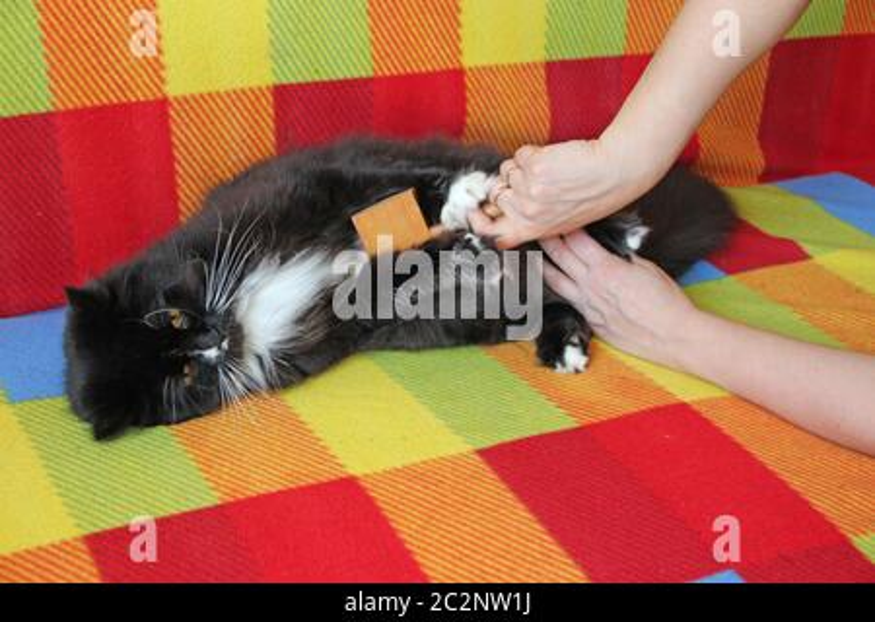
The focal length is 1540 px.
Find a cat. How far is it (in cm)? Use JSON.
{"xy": [286, 276], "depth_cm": 115.4}
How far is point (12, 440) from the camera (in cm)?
106.0
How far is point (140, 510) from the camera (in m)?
0.999
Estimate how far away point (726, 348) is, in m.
1.103
